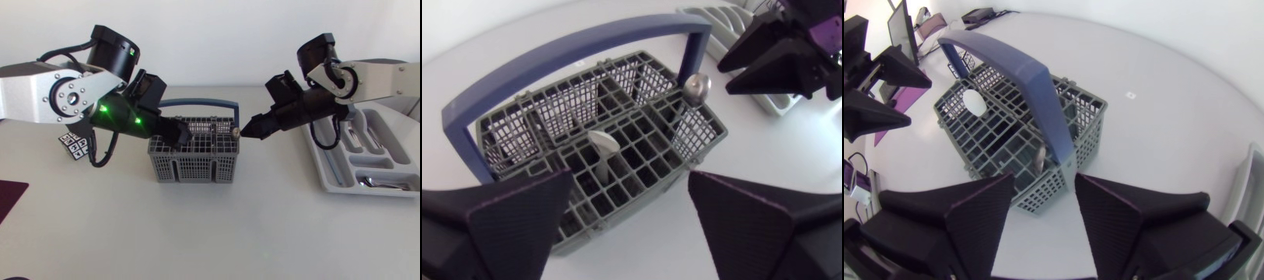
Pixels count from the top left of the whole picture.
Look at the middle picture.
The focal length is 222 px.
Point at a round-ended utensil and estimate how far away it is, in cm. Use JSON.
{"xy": [696, 83], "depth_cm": 21.5}
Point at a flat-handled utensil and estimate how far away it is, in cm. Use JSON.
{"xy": [604, 148], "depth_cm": 18.0}
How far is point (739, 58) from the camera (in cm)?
21.7
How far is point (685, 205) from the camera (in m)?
0.282
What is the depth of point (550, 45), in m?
0.109
